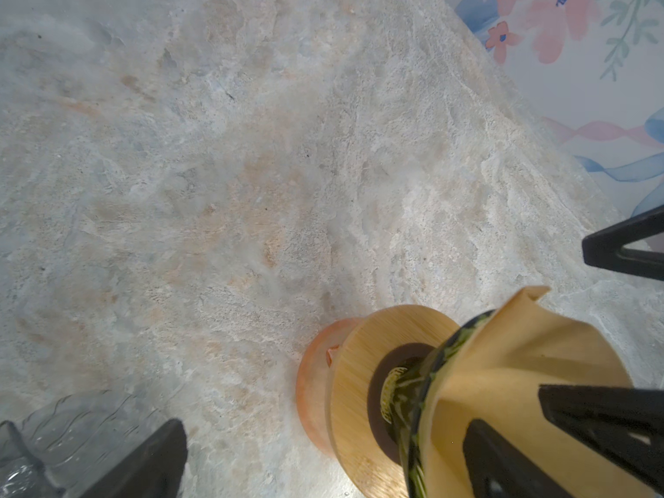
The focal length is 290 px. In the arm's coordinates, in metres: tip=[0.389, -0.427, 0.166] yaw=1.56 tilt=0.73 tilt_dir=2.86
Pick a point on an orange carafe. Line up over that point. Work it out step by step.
Orange carafe: pixel (310, 391)
Where the gripper would land: (281, 378)
Offset right in the picture ≈ 0.020 m
Offset up in the picture ≈ -0.007 m
Picture right, in the arm's axes = (cos(yaw), sin(yaw)) = (cos(1.56), sin(1.56)) = (0.011, 1.000)
Picture up, in the arm's axes = (-sin(yaw), cos(yaw)) = (-1.000, 0.011)
Move = offset right · picture right + offset up · picture up = 0.020 · (0.011, 1.000) + (-0.007) · (-1.000, 0.011) = (0.007, 0.020) m
Goal = tip + move = (0.389, -0.427) + (0.007, 0.020) = (0.396, -0.407) m
Length of the move = √(0.007² + 0.020²) = 0.021 m
Lined up before moving (within 0.02 m)? 0.021 ≥ 0.02, so no
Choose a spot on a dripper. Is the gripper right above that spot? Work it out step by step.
Dripper: pixel (423, 406)
Where the gripper would land: (281, 378)
Offset right in the picture ≈ 0.029 m
Offset up in the picture ≈ 0.009 m, ignoring height (the point only appears below the landing spot because of the viewpoint)
Picture right, in the arm's axes = (cos(yaw), sin(yaw)) = (cos(1.56), sin(1.56)) = (0.011, 1.000)
Picture up, in the arm's axes = (-sin(yaw), cos(yaw)) = (-1.000, 0.011)
Move = offset right · picture right + offset up · picture up = 0.029 · (0.011, 1.000) + 0.009 · (-1.000, 0.011) = (-0.009, 0.029) m
Goal = tip + move = (0.389, -0.427) + (-0.009, 0.029) = (0.380, -0.398) m
Length of the move = √((-0.009)² + 0.029²) = 0.030 m
Lined up (within 0.02 m)? 0.030 ≥ 0.02, so no
